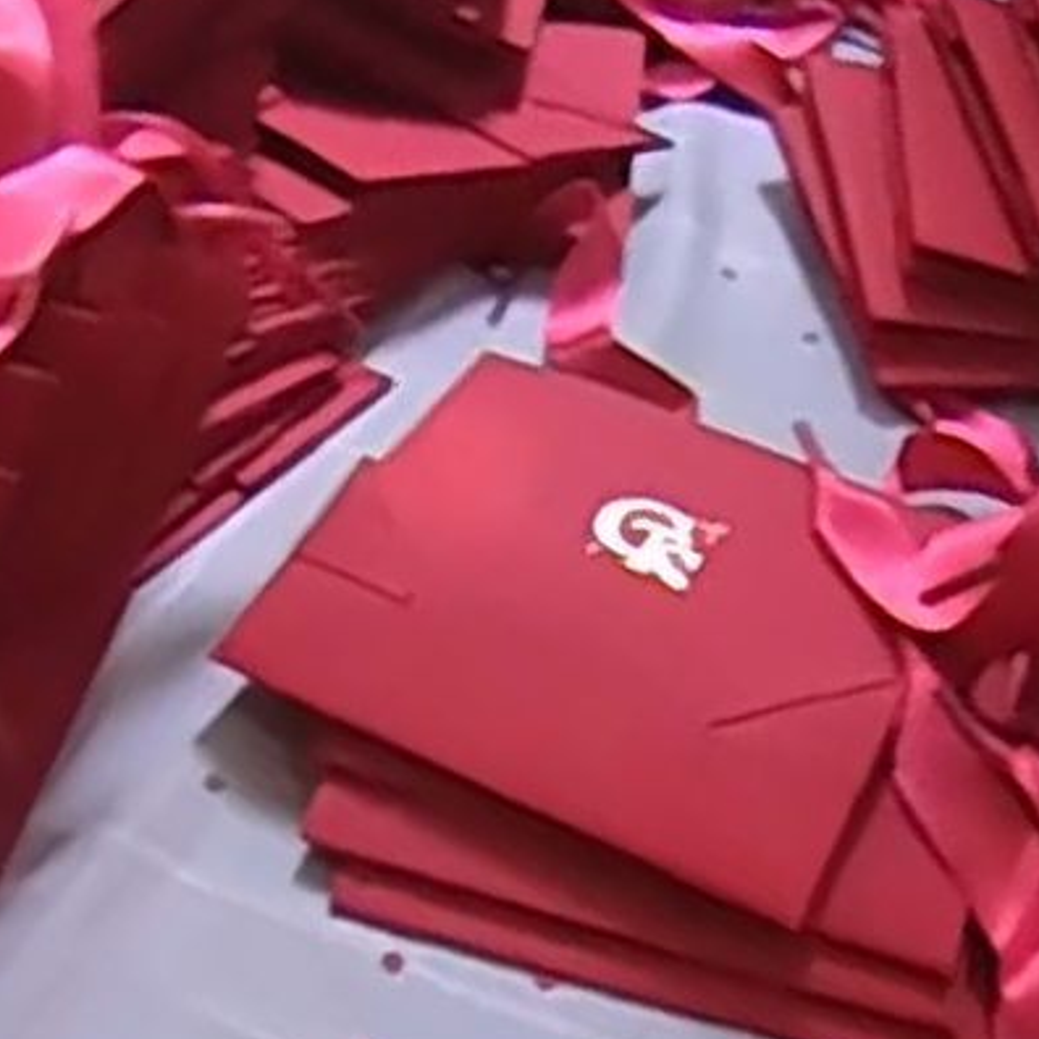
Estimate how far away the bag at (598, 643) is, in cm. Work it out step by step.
Edges: (341, 488), (886, 741)
True size ~ 13.9 cm
Size in the image = sqrt((886 - 341)**2 + (741 - 488)**2) = 601 px
Focal length ~ 2030 px
Distance = focal length * true size / size in the image = 2030 * 13.9 / 601 = 47.0 cm
